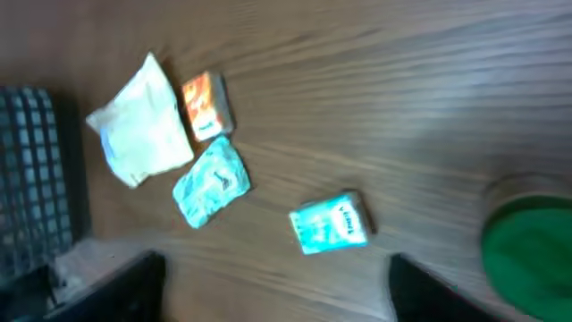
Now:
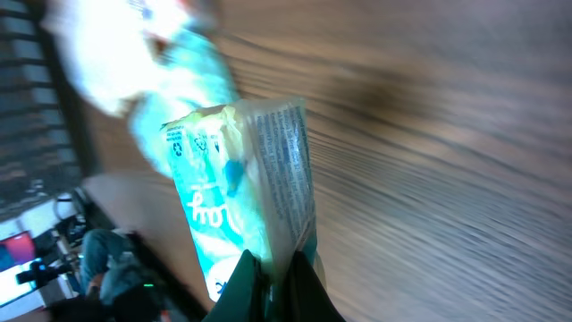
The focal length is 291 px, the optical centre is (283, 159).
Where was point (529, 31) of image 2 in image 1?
[371, 147]
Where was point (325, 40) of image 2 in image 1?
[295, 144]
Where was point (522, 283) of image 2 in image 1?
[389, 248]
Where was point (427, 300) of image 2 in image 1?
[355, 271]
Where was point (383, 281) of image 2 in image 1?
[334, 267]
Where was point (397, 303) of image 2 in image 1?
[342, 279]
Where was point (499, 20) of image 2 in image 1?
[361, 142]
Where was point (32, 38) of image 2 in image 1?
[52, 129]
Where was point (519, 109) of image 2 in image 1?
[373, 174]
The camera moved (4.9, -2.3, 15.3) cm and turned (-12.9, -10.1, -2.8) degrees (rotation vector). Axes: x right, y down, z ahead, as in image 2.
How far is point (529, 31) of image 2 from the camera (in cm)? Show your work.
In image 1: (371, 147)
Lens distortion: small
Without the rotation = (371, 147) rotated by (12.9, 10.1, 2.8) degrees = (438, 82)
Disparity in x = 438 − 529 = -91 px
Pixels from centre = 438 − 283 = 155 px
Depth = (focal length × move right − pixels from centre × move ahead) ÷ disparity = (291 × 4.9 − 155 × 15.3) ÷ (-91) = (1425.9 − 2371.5) ÷ (-91) = -945.6 ÷ (-91) = 10.4 cm
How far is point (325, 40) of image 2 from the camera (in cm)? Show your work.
In image 1: (295, 144)
Lens distortion: small
Without the rotation = (295, 144) rotated by (12.9, 10.1, 2.8) degrees = (351, 77)
Disparity in y = 77 − 40 = 37 px
Pixels from centre = 77 − 159 = -82 px
Depth = (focal length × move down − pixels from centre × move ahead) ÷ disparity = (291 × (-2.3) − (-82) × 15.3) ÷ 37 = (-669.3 − (-1254.6)) ÷ 37 = 585.3 ÷ 37 = 15.8 cm
